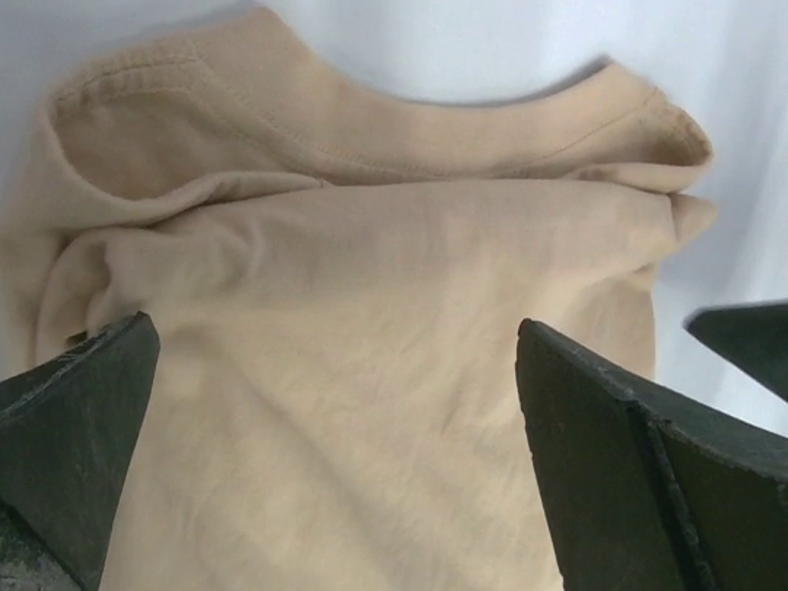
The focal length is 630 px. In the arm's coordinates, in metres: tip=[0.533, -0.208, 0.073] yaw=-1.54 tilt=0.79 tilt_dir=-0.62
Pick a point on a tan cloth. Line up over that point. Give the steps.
Tan cloth: at (337, 229)
Going straight down, the gripper lands at: (284, 300)
Error right in the image ≈ 0.018 m
Error up in the image ≈ 0.016 m
Image right, in the arm's axes = (cos(yaw), sin(yaw)) = (cos(-1.54), sin(-1.54)) = (0.031, -1.000)
Image up, in the arm's axes = (-sin(yaw), cos(yaw)) = (1.000, 0.031)
Move = error right × image right + error up × image up = 0.018 × (0.031, -1.000) + 0.016 × (1.000, 0.031) = (0.017, -0.018) m
New position = tip + move = (0.533, -0.208) + (0.017, -0.018) = (0.550, -0.226) m
Length of the move = √(0.017² + (-0.018)²) = 0.025 m
Already lined up (within 0.02 m)? 0.025 ≥ 0.02, so no
